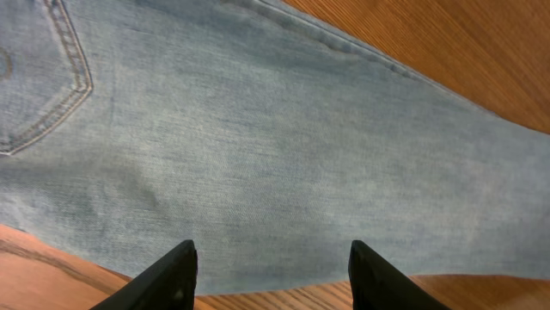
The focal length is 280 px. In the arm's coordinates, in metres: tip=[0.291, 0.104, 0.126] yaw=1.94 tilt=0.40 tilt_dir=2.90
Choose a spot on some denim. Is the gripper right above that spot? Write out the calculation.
Denim: pixel (212, 124)
Where the gripper would land: (234, 173)
Gap right in the picture ≈ -0.016 m
Gap up in the picture ≈ 0.041 m
Picture right, in the arm's axes = (cos(yaw), sin(yaw)) = (cos(1.94), sin(1.94)) = (-0.361, 0.933)
Picture up, in the arm's axes = (-sin(yaw), cos(yaw)) = (-0.933, -0.361)
Move = gap right × picture right + gap up × picture up = -0.016 × (-0.361, 0.933) + 0.041 × (-0.933, -0.361) = (-0.032, -0.030) m
Target = tip + move = (0.291, 0.104) + (-0.032, -0.030) = (0.259, 0.074) m
Distance to move = √((-0.032)² + (-0.030)²) = 0.044 m
Lined up (within 0.02 m)? 0.044 ≥ 0.02, so no
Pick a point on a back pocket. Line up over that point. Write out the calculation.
Back pocket: pixel (45, 73)
Where the gripper would land: (234, 173)
Gap right in the picture ≈ -0.129 m
Gap up in the picture ≈ 0.074 m
Picture right, in the arm's axes = (cos(yaw), sin(yaw)) = (cos(1.94), sin(1.94)) = (-0.361, 0.933)
Picture up, in the arm's axes = (-sin(yaw), cos(yaw)) = (-0.933, -0.361)
Move = gap right × picture right + gap up × picture up = -0.129 × (-0.361, 0.933) + 0.074 × (-0.933, -0.361) = (-0.022, -0.147) m
Target = tip + move = (0.291, 0.104) + (-0.022, -0.147) = (0.269, -0.043) m
Distance to move = √((-0.022)² + (-0.147)²) = 0.149 m
Lined up before moving (within 0.02 m)? 0.149 ≥ 0.02, so no
